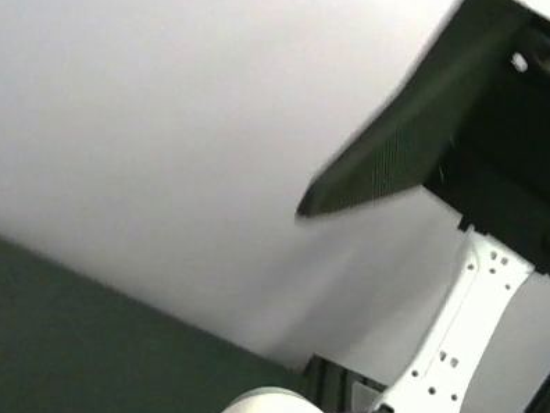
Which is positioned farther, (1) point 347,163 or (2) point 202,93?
(2) point 202,93

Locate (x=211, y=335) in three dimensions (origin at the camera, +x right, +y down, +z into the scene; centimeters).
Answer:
(-7.9, 16.2, 76.2)

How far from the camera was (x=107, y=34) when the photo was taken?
28.24 inches

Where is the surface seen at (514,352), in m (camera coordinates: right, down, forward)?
(0.303, 0.185, 0.764)

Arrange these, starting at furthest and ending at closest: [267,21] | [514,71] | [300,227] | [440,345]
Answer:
[300,227] → [267,21] → [440,345] → [514,71]

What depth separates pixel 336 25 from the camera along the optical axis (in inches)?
26.62

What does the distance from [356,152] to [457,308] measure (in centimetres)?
38.5

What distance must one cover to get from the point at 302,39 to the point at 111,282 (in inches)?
15.67

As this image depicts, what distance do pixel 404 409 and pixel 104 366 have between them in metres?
0.322

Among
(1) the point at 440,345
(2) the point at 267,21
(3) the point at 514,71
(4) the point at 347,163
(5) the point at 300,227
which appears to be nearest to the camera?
(4) the point at 347,163

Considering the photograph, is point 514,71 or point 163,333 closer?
point 514,71

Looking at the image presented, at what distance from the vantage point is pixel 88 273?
804 millimetres

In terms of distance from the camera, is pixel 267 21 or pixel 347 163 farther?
pixel 267 21

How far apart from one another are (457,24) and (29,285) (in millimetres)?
643

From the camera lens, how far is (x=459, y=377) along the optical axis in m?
0.479

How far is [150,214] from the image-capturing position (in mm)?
766

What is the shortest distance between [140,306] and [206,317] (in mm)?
88

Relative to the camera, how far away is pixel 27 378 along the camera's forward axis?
568mm

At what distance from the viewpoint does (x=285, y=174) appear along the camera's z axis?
73.1 centimetres

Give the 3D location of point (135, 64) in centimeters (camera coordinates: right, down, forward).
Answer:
(-16.7, -17.0, 72.2)

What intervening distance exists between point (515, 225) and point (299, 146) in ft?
1.743

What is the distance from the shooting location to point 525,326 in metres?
0.752

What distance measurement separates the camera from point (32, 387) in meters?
0.561
